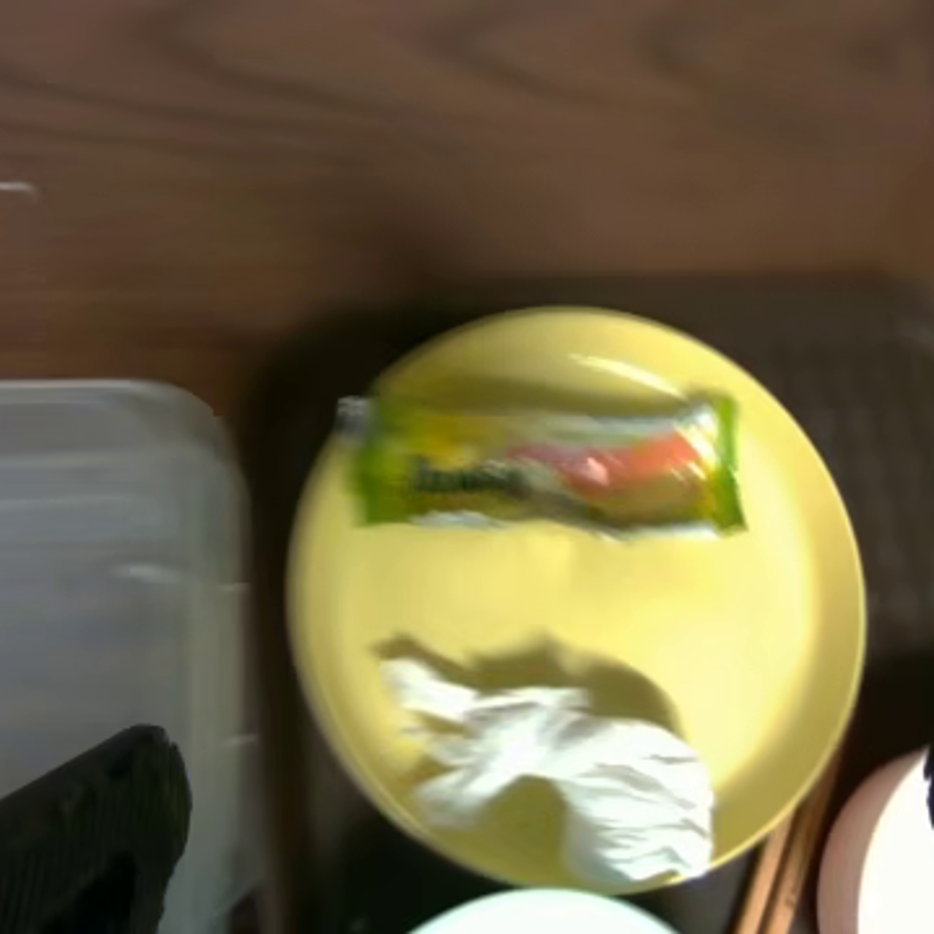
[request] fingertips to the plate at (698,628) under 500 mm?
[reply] Yes.
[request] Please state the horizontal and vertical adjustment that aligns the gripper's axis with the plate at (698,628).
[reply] 51 mm right; 105 mm down.
